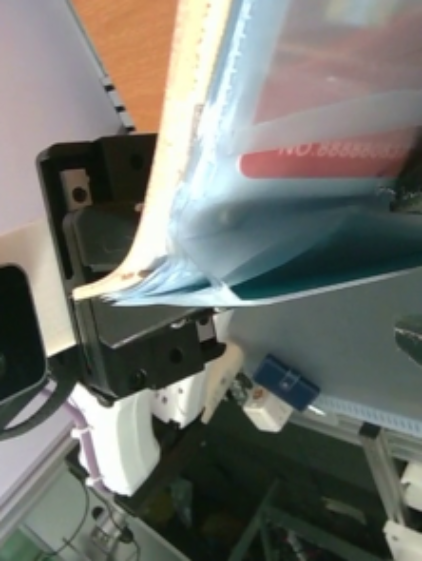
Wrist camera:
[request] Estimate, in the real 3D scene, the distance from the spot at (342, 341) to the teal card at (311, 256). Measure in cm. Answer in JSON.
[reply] {"estimate_cm": 62.3}
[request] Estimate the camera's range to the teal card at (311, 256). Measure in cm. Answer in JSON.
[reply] {"estimate_cm": 9.1}
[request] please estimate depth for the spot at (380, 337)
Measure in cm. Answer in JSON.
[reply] {"estimate_cm": 63.0}
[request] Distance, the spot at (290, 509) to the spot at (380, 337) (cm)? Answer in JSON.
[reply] {"estimate_cm": 337.9}
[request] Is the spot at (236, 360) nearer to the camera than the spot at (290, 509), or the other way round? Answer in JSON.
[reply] {"estimate": "spot at (236, 360)"}
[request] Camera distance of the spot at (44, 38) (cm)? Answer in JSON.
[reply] {"estimate_cm": 63.7}
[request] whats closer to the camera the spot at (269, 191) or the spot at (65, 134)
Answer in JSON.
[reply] {"estimate": "spot at (269, 191)"}
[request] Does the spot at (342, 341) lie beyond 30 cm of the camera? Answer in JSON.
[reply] {"estimate": true}
